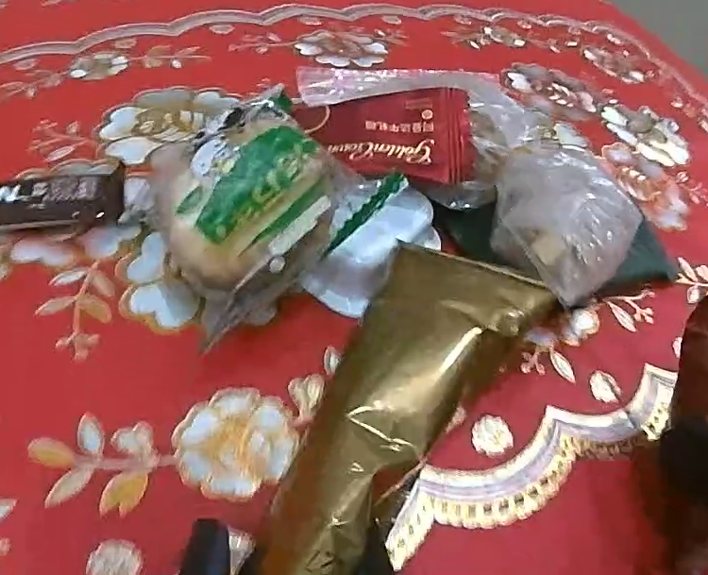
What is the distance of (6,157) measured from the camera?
0.634ft

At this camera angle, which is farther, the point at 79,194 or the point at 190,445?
the point at 79,194

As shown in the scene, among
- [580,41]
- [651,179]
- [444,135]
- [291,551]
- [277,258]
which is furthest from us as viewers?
[580,41]

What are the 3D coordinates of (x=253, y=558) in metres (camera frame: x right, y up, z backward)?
(-0.018, -0.049, -0.097)

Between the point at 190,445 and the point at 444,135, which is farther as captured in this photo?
the point at 444,135

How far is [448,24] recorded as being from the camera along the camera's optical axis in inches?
13.14

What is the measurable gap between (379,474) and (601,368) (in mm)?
106

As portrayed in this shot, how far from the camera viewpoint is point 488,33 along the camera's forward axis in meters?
0.338

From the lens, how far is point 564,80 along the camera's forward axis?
317 millimetres

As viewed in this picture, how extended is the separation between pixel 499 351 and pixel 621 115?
0.241 meters

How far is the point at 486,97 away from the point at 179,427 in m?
0.139

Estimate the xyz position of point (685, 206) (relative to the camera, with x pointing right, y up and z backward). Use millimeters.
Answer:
(169, 47, -262)

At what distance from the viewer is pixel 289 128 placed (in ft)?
0.508

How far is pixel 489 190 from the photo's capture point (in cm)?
17.1

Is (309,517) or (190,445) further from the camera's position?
(190,445)

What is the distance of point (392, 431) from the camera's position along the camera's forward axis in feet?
0.373

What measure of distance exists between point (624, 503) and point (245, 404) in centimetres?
11.3

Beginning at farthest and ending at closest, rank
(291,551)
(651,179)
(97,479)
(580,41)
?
1. (580,41)
2. (651,179)
3. (97,479)
4. (291,551)

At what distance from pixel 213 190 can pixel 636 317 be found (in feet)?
0.506

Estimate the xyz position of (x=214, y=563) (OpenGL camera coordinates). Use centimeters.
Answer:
(-2.4, -4.9, -9.3)

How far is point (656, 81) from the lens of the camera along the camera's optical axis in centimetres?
36.3

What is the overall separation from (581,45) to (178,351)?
35.5cm

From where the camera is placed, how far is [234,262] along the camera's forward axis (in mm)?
149
